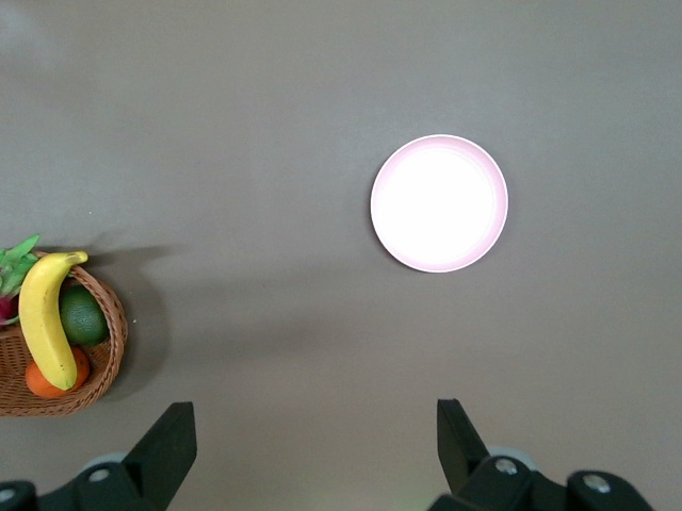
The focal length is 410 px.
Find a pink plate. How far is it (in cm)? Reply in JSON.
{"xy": [439, 192], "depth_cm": 59.8}
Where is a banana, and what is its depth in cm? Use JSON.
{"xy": [38, 297], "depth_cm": 53.2}
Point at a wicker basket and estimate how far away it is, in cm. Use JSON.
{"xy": [17, 399], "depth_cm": 61.6}
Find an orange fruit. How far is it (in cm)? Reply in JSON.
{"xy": [38, 385], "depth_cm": 56.9}
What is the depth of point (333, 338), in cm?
64.1
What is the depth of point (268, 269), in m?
0.629
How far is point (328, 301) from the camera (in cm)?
63.3
